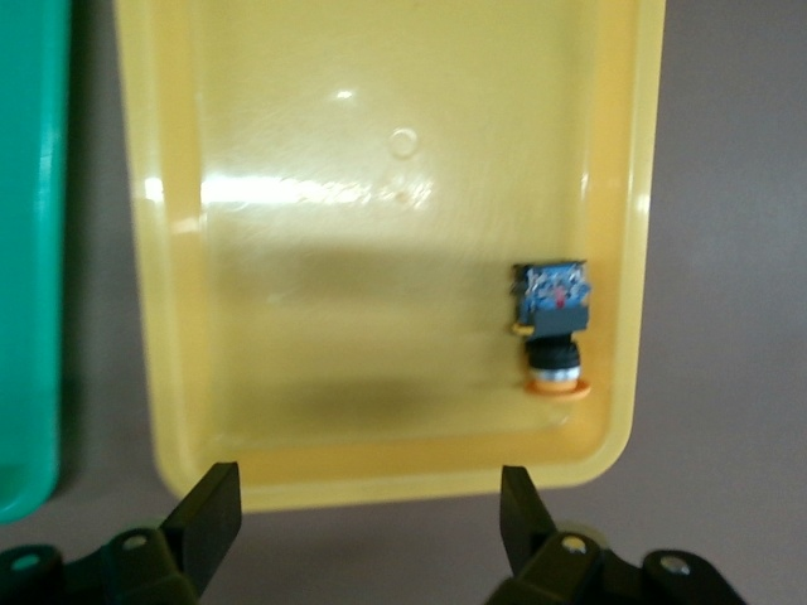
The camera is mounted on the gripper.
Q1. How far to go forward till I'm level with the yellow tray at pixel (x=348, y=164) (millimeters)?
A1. 118

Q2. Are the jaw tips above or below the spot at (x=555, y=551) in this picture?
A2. above

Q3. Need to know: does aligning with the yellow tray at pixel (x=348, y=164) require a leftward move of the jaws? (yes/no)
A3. yes

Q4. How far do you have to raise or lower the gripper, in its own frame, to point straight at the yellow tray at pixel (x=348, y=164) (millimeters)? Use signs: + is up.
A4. 124

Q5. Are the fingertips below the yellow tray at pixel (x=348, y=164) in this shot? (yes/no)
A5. yes

